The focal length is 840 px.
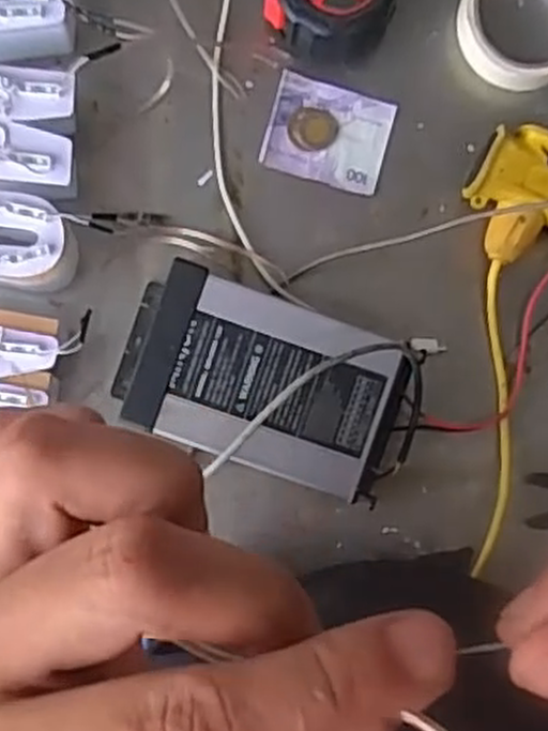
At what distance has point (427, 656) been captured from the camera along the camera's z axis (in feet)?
0.453

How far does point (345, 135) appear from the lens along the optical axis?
61.5cm

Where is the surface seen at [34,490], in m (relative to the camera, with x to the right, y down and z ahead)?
(-0.043, 0.023, 0.147)

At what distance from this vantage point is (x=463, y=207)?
2.013ft

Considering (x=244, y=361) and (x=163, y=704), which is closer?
(x=163, y=704)

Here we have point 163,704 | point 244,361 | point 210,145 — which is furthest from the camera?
point 210,145

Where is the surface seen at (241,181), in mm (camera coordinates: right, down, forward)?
(-24, -124, 607)

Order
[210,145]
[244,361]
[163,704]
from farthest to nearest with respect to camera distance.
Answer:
[210,145], [244,361], [163,704]

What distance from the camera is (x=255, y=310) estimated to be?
55.5 centimetres

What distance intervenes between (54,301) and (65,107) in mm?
124

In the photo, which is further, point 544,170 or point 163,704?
point 544,170

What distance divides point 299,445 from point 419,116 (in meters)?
0.259

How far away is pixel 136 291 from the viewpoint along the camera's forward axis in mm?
592

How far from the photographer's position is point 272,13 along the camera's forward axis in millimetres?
602

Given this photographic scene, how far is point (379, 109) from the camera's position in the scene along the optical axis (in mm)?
616

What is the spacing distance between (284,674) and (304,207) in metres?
0.502

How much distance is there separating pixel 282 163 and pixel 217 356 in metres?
0.155

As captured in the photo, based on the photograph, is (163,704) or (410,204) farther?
(410,204)

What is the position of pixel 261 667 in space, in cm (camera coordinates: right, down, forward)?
(-0.2, 5.1, 13.4)

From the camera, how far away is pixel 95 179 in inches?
23.37

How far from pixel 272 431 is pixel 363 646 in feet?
1.314

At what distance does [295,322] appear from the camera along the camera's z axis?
55.7 centimetres

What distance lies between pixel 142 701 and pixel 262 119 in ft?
1.734
